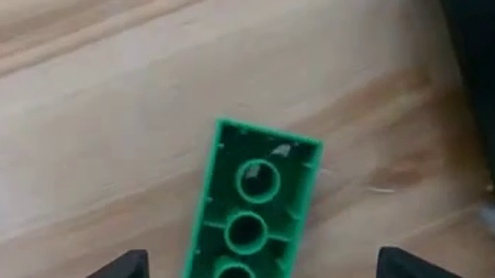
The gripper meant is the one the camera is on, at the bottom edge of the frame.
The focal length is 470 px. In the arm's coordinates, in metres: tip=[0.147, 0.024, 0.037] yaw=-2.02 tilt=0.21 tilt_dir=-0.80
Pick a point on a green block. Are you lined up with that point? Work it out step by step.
Green block: at (247, 231)
Going straight down, the gripper lands at: (248, 226)
Error right in the image ≈ 0.000 m
Error up in the image ≈ -0.002 m
Image right, in the arm's axes = (cos(yaw), sin(yaw)) = (cos(-2.02), sin(-2.02)) = (-0.434, -0.901)
Image up, in the arm's axes = (-sin(yaw), cos(yaw)) = (0.901, -0.434)
Move = error right × image right + error up × image up = 0.000 × (-0.434, -0.901) + (-0.002) × (0.901, -0.434) = (-0.002, 0.001) m
New position = tip + move = (0.147, 0.024) + (-0.002, 0.001) = (0.145, 0.025) m
Length of the move = √((-0.002)² + 0.001²) = 0.002 m
Lined up (within 0.02 m)? 0.002 < 0.02, so yes
